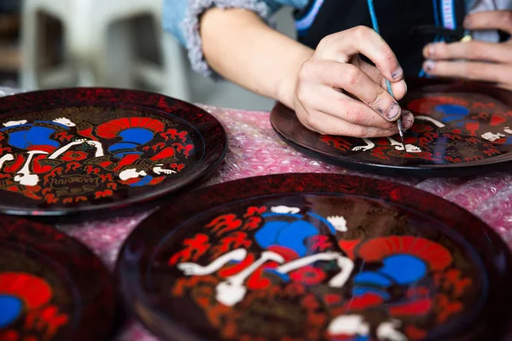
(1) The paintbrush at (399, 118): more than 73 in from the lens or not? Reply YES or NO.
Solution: NO
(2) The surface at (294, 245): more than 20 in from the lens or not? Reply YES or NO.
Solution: YES
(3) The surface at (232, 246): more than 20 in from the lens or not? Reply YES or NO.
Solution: YES
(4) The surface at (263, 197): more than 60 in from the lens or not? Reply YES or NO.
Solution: NO
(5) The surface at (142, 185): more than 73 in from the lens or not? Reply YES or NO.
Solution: NO
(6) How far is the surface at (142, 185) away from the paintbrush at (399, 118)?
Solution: 26.4 cm
